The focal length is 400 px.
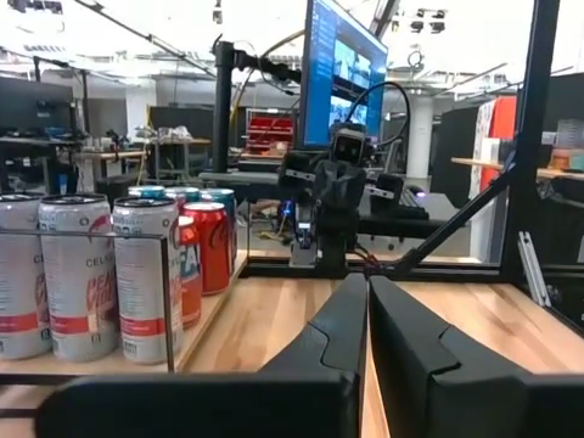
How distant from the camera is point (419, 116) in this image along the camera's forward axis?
532.8 cm

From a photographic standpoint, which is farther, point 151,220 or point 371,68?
point 371,68

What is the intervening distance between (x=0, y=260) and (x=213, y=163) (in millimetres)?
914

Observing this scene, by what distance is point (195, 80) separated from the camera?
5.778m

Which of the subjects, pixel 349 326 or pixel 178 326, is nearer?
pixel 349 326

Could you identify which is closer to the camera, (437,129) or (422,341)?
(422,341)

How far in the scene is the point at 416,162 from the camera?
18.003ft

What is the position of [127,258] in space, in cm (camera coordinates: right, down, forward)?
(-14.3, 3.5, 36.1)

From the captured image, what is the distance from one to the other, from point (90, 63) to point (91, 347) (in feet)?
20.033

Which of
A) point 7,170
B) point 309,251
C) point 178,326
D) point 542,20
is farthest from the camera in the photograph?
point 7,170

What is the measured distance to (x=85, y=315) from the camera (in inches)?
15.23

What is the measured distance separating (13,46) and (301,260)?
620.7cm

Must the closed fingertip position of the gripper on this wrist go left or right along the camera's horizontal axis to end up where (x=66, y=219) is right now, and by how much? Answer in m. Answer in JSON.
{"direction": "left", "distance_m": 0.218}

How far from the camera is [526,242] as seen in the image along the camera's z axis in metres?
0.706

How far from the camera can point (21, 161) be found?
4.144 m

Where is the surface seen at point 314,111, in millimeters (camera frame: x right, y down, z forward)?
(65, -298, 1094)

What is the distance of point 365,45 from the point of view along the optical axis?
135.9 centimetres

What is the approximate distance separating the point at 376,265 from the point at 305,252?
0.159 m

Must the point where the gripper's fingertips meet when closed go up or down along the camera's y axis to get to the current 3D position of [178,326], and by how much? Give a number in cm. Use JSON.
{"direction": "down", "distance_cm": 8.9}

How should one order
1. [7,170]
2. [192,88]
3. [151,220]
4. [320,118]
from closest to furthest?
[151,220]
[320,118]
[7,170]
[192,88]

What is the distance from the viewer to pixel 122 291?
1.243 ft

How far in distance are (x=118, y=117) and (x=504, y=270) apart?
19.588ft

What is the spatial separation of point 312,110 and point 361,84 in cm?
41.1

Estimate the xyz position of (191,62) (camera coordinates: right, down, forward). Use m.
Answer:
(-1.342, -2.119, 5.506)

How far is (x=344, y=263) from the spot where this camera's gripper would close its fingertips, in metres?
0.673

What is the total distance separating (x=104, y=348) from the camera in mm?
402

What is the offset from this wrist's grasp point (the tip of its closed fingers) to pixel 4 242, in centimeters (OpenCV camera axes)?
(-27.5, 0.1, 26.7)
